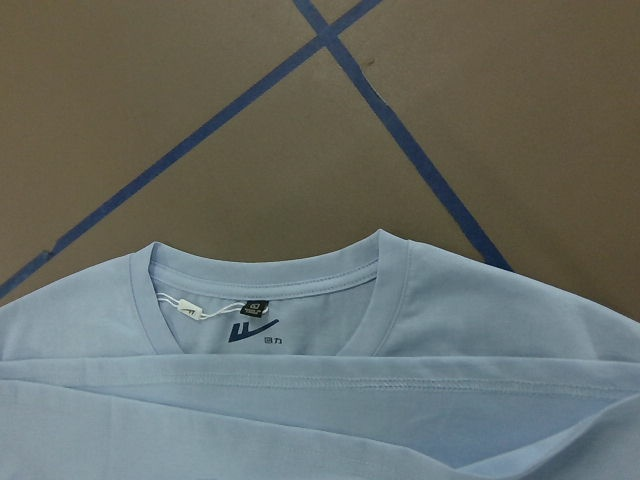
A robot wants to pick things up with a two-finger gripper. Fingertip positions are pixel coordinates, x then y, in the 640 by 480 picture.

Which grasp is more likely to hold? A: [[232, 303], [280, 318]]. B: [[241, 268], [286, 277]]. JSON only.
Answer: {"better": "A", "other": "misses"}

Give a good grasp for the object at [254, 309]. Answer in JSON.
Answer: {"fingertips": [[252, 333], [259, 289]]}

